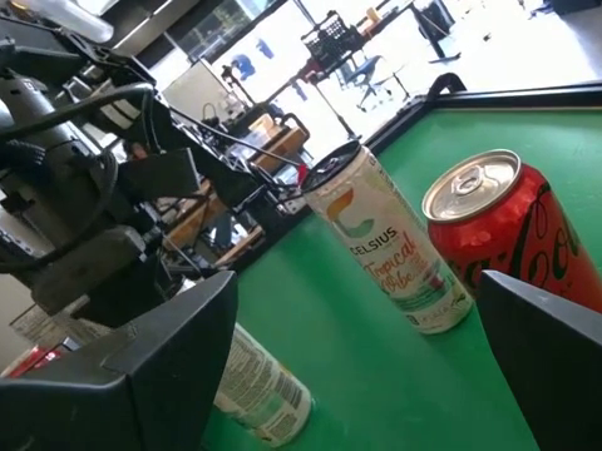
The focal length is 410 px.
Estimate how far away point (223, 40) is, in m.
3.615
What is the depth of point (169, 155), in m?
0.295
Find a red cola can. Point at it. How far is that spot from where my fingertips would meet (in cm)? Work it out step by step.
Where the fingertips would meet: at (370, 296), depth: about 10.9 cm
Red cola can: at (502, 231), depth: about 18.9 cm
Ahead = object depth - fingertip depth = 18.9 - 10.9 = 8.0 cm
Right of the fingertips: about 6.9 cm
Down from the fingertips: about -1.7 cm
Straight-line distance = sqrt(ahead^2 + right^2 + down^2) = sqrt(8.0^2 + 6.9^2 + (-1.7)^2) = 10.7 cm
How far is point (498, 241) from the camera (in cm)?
19.0
